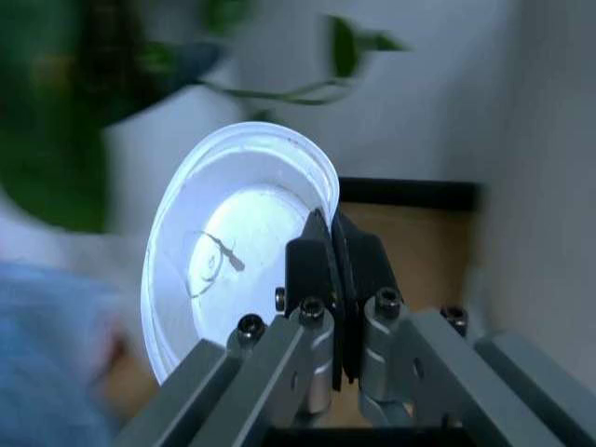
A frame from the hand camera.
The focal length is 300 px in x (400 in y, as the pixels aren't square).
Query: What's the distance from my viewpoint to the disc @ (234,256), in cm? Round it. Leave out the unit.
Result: 18
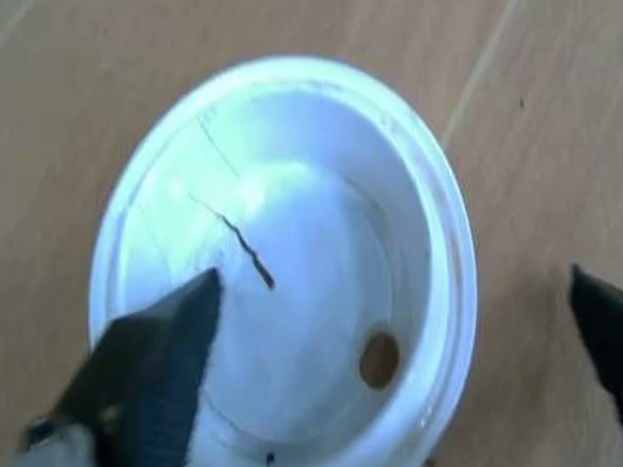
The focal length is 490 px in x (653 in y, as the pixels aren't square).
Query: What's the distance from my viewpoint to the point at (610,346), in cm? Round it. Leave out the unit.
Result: 11
